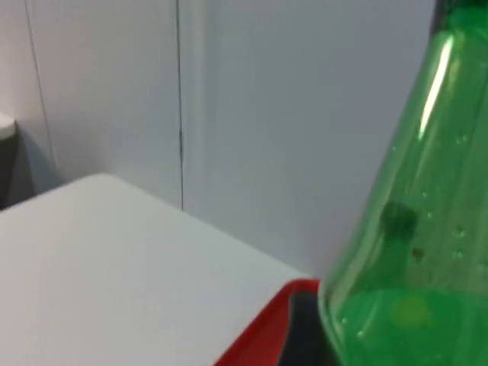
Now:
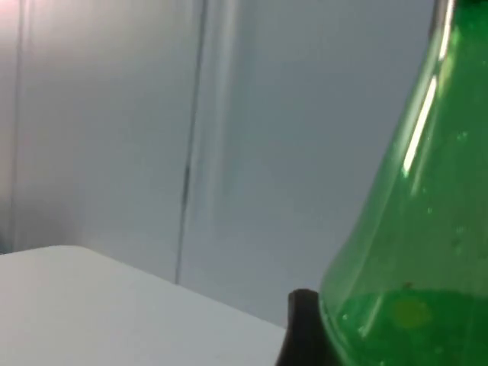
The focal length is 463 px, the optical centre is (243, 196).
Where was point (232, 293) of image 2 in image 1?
[221, 222]
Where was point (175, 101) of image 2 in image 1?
[169, 87]
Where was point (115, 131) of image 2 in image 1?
[127, 99]
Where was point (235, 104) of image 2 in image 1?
[212, 99]
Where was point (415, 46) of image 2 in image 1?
[326, 89]
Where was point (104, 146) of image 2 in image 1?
[120, 108]
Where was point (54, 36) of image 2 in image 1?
[64, 11]
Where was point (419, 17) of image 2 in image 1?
[328, 70]
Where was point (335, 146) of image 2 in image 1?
[280, 143]
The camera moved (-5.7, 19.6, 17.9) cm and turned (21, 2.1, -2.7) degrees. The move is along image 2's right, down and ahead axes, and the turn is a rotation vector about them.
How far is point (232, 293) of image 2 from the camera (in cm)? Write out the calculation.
Same point in image 1: (221, 222)
Lens distortion: small
With the camera's turn undone = (221, 222) rotated by (-21, -2.1, 2.7) degrees = (195, 403)
Shift in y = 403 - 293 = 110 px
Pixels from centre = 403 - 196 = 207 px
Depth = (focal length * move down - pixels from centre * move ahead) / shift = (463 * 19.6 - 207 * 17.9) / 110 = (9074.8 - 3705.3) / 110 = 5369.5 / 110 = 48.8 cm
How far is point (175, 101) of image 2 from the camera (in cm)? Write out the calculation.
Same point in image 1: (169, 87)
Lens distortion: small
With the camera's turn undone = (169, 87) rotated by (-21, -2.1, 2.7) degrees = (154, 255)
Shift in y = 255 - 101 = 154 px
Pixels from centre = 255 - 196 = 59 px
Depth = (focal length * move down - pixels from centre * move ahead) / shift = (463 * 19.6 - 59 * 17.9) / 154 = (9074.8 - 1056.1) / 154 = 8018.7 / 154 = 52.1 cm
